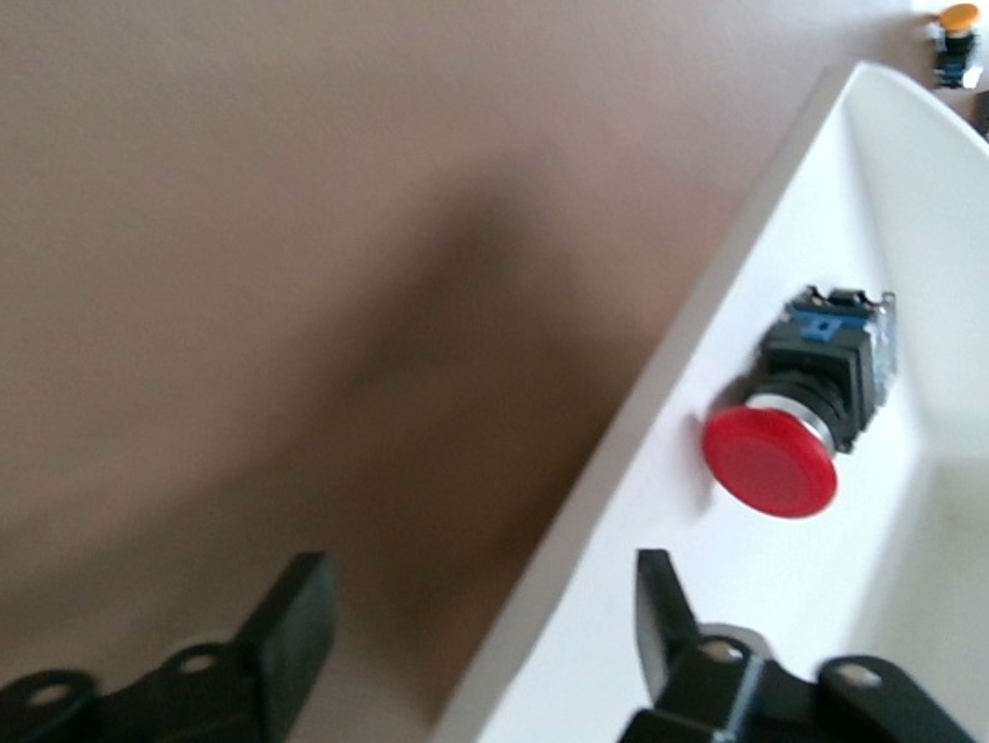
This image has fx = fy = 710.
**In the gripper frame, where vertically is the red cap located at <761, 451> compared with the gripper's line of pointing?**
In the tool frame, the up-or-down offset from the tool line to the red cap located at <761, 451> is 2.2 centimeters up.

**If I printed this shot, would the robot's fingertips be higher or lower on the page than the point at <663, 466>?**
The robot's fingertips are lower in the shot.

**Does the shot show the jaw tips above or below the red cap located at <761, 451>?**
In the shot, the jaw tips are below the red cap located at <761, 451>.

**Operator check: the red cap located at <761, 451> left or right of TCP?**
Relative to the end effector, the red cap located at <761, 451> falls on the right.

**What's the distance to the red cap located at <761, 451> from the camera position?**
The distance from the camera to the red cap located at <761, 451> is 19.1 centimeters.

